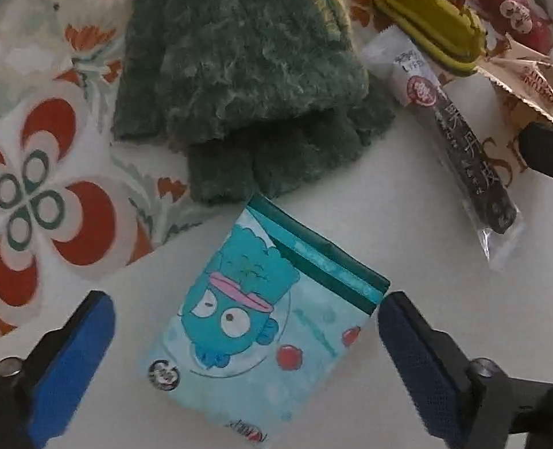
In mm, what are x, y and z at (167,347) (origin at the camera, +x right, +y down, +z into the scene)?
(-33, 38, 101)

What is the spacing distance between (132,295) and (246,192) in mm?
61

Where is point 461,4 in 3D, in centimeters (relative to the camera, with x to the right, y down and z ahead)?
(10.0, -11.1, 13.9)

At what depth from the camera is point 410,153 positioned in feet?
0.450

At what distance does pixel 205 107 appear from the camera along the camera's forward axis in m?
0.103

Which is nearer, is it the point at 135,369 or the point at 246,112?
the point at 246,112

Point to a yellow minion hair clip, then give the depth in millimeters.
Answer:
(429,26), 129 millimeters

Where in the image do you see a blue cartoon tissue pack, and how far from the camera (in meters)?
(256,336), 0.101 meters

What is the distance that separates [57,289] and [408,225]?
147 millimetres

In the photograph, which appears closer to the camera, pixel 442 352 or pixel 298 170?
pixel 442 352

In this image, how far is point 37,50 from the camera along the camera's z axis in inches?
5.37

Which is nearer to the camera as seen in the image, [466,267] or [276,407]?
[276,407]

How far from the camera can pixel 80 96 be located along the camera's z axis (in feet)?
0.442

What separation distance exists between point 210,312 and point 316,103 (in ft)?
0.229

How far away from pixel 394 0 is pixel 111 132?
0.138 meters

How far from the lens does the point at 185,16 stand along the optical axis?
0.109 meters

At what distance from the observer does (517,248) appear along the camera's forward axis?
136 millimetres

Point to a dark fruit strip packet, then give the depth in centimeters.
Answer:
(457, 141), 12.2 centimeters

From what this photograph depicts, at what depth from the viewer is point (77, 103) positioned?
0.441 ft

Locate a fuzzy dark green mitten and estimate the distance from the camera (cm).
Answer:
[244,61], 10.1 cm

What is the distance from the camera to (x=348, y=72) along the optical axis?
0.102 m
